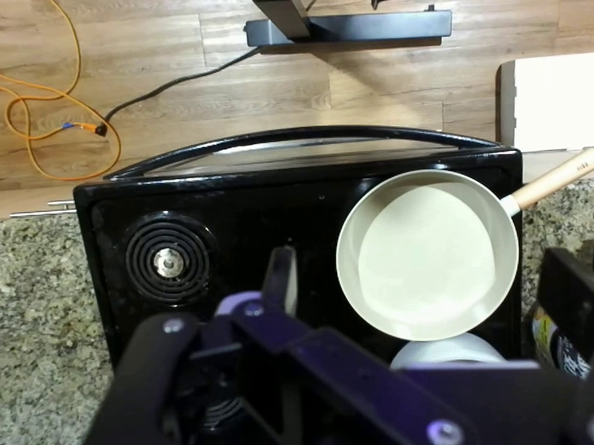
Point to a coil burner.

(169,262)

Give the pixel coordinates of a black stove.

(270,209)

